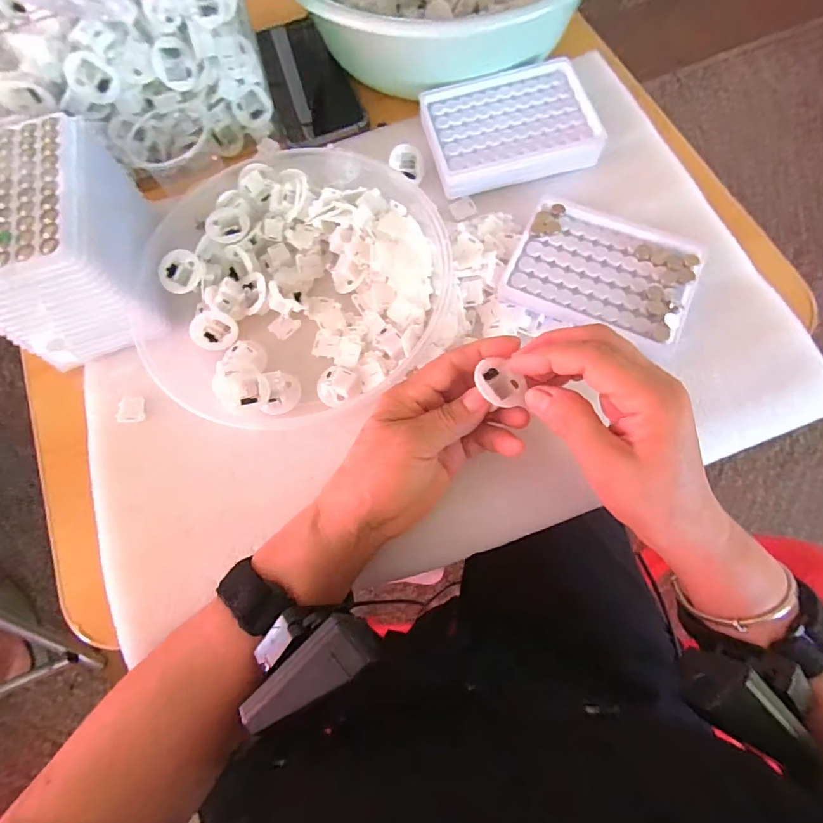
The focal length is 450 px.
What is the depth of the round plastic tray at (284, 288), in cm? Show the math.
Endpoints: (137, 284), (454, 284)
Physical span ≈ 24.7 cm
Span in the image = 454 − 137 = 317 px
Depth = focal length × physical span ÷ span in the image = 450 × 24.7 ÷ 317 = 35.1 cm
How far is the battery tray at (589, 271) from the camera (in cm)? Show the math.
Endpoints: (517, 247), (689, 306)
Physical span ≈ 13.7 cm
Span in the image = √((689 − 517)² + (306 − 247)²) = 182 px
Depth = focal length × physical span ÷ span in the image = 450 × 13.7 ÷ 182 = 33.9 cm
